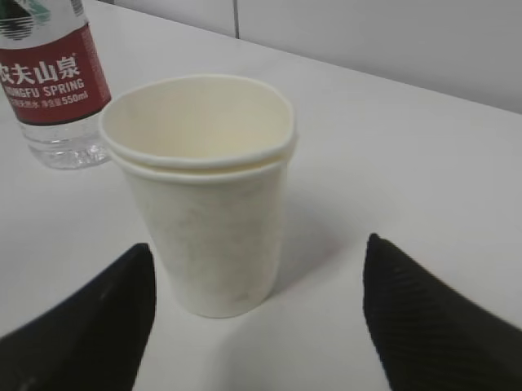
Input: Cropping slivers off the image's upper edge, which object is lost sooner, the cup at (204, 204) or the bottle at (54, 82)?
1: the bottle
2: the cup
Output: 1
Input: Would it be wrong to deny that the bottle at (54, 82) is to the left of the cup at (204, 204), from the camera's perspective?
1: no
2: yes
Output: 2
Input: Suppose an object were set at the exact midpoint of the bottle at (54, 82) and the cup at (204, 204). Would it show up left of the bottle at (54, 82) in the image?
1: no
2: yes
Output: 1
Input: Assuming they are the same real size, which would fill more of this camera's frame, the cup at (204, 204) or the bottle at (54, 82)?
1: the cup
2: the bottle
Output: 1
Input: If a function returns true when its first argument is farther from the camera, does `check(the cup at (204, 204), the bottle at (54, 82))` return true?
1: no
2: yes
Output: 1
